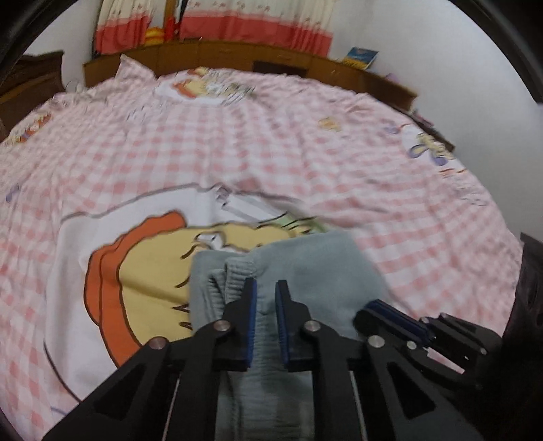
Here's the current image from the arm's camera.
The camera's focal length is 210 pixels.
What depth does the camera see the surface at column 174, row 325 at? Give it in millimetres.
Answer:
131 mm
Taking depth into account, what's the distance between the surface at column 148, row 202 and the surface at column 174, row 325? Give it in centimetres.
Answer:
15.3 cm
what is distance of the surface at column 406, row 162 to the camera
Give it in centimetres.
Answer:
39.1 cm
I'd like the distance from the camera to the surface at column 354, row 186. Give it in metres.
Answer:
0.282 m
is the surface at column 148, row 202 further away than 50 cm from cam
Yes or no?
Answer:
no
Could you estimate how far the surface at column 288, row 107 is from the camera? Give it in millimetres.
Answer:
409 mm
